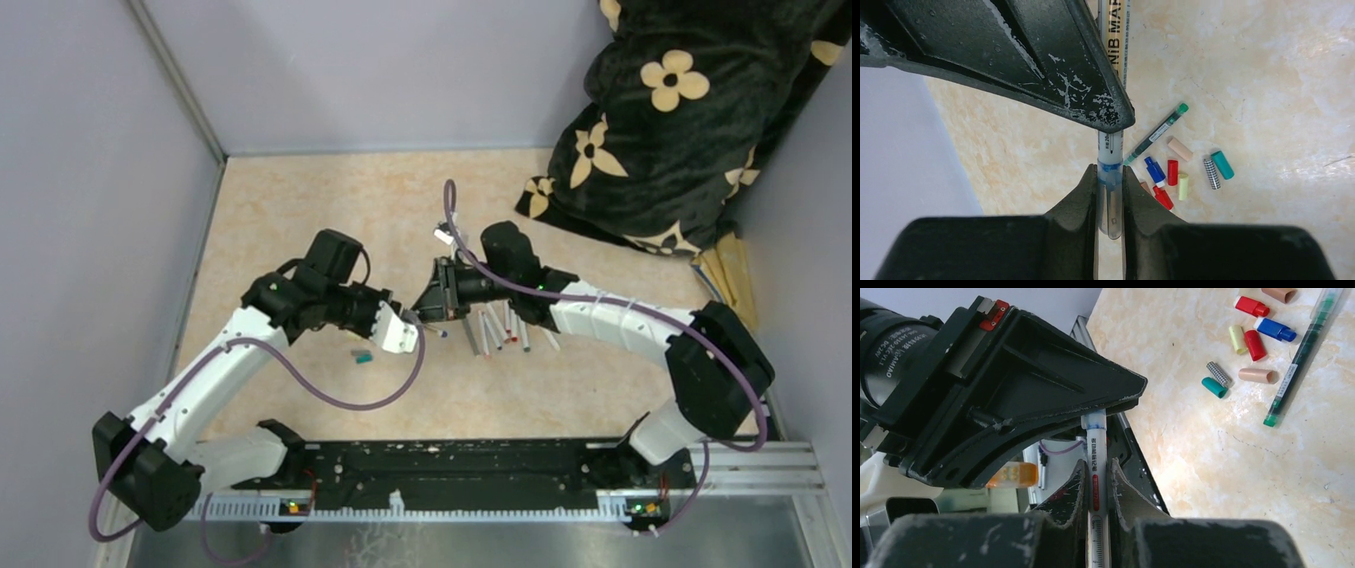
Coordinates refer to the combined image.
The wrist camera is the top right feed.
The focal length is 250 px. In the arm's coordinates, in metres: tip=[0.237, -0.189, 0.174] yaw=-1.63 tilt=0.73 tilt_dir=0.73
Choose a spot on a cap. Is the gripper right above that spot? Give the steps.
Cap: at (1112, 221)
Spot straight below the gripper: (1191, 112)
Offset right in the picture: about 0.019 m (as if seen from straight overhead; perspective puts the point's pixel left of the landing spot)
Offset up in the picture: about -0.008 m
Picture right, in the arm's axes = (cos(yaw), sin(yaw)) = (cos(-1.63), sin(-1.63)) = (-0.059, -0.998)
Picture up, in the arm's axes = (-sin(yaw), cos(yaw)) = (0.998, -0.059)
Move = offset right * picture right + offset up * picture up = 0.019 * (-0.059, -0.998) + (-0.008) * (0.998, -0.059) = (-0.009, -0.018) m
New position = tip + move = (0.237, -0.189) + (-0.009, -0.018) = (0.228, -0.207) m
Distance to move = sqrt((-0.009)^2 + (-0.018)^2) = 0.02012 m
Lined up (within 0.02 m)? 0.02012 >= 0.02, so no
